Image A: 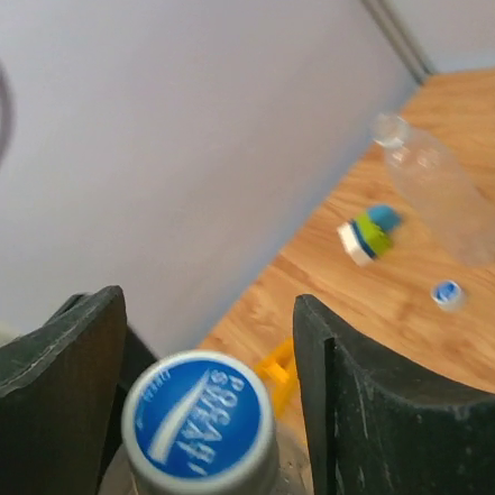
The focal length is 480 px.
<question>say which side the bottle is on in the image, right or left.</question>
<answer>right</answer>
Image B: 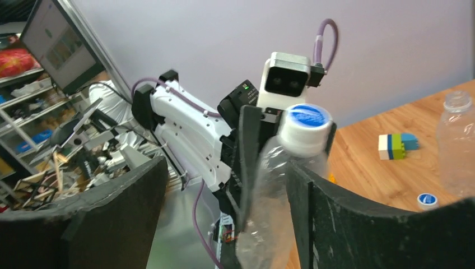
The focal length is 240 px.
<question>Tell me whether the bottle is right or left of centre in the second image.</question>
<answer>right</answer>
